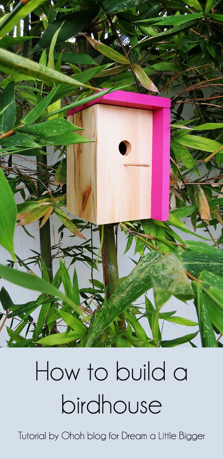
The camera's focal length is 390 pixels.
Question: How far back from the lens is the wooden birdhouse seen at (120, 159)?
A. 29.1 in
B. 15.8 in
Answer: A.

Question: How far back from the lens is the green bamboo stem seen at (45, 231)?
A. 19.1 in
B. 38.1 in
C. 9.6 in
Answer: B.

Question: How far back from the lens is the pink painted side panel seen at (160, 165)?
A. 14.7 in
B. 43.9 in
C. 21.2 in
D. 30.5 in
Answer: D.

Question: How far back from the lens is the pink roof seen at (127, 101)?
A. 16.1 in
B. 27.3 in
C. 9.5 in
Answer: B.

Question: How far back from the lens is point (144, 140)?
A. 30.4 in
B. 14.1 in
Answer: A.

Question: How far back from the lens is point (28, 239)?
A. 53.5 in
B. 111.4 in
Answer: A.

